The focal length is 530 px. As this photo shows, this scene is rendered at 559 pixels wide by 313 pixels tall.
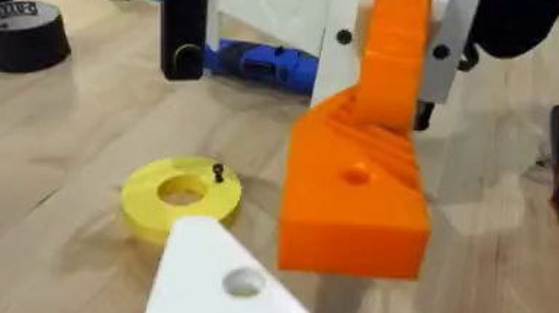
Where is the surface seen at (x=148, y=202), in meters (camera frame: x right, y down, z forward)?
(-0.096, 0.034, 0.398)

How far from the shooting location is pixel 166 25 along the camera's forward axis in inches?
13.45

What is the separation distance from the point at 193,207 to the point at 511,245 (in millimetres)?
244

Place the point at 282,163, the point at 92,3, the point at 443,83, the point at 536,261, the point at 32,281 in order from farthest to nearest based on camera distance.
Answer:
the point at 92,3 → the point at 282,163 → the point at 536,261 → the point at 32,281 → the point at 443,83

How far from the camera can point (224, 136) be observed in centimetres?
50.0

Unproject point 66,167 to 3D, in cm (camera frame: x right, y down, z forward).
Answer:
(-17.7, 0.9, 45.3)

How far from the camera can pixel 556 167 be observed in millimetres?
476

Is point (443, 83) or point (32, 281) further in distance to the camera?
point (32, 281)

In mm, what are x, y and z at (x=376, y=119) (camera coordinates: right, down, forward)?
(32, -12, 171)

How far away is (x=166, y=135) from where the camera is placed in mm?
498

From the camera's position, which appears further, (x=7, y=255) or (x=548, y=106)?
(x=548, y=106)

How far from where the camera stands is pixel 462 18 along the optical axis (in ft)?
0.792

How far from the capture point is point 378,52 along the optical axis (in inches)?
6.58

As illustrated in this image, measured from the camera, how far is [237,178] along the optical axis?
0.424 m

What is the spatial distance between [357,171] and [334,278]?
231 mm

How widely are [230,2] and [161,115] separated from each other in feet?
0.746

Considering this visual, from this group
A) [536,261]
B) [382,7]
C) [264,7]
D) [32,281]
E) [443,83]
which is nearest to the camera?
[382,7]

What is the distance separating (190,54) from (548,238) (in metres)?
0.306

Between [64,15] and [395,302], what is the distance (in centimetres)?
58.2

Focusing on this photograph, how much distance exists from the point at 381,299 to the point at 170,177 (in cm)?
18.7

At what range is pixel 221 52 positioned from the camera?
577 mm

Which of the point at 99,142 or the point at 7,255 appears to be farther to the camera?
the point at 99,142

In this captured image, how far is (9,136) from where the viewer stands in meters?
0.485
